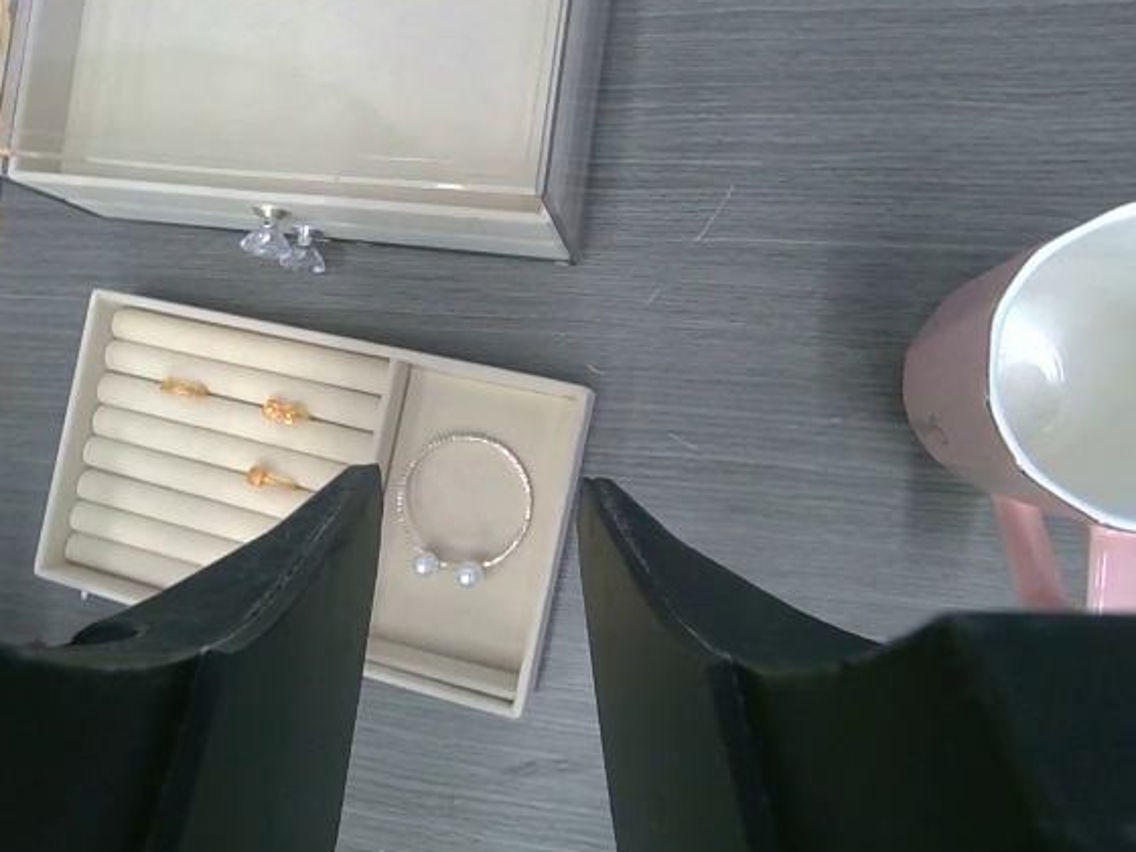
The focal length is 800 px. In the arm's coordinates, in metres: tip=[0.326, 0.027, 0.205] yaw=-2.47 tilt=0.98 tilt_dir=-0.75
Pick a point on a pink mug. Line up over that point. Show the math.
Pink mug: at (1021, 370)
Spot straight below the gripper: (577, 478)
Offset right in the image ≈ 0.166 m
Offset up in the image ≈ 0.042 m
Image right, in the arm's axes = (cos(yaw), sin(yaw)) = (cos(-2.47), sin(-2.47)) = (-0.783, -0.622)
Image up, in the arm's axes = (-sin(yaw), cos(yaw)) = (0.622, -0.783)
Move = offset right × image right + offset up × image up = 0.166 × (-0.783, -0.622) + 0.042 × (0.622, -0.783) = (-0.104, -0.136) m
New position = tip + move = (0.326, 0.027) + (-0.104, -0.136) = (0.222, -0.109) m
Distance to move = √((-0.104)² + (-0.136)²) = 0.171 m
Lined up before moving (within 0.02 m)? 0.171 ≥ 0.02, so no
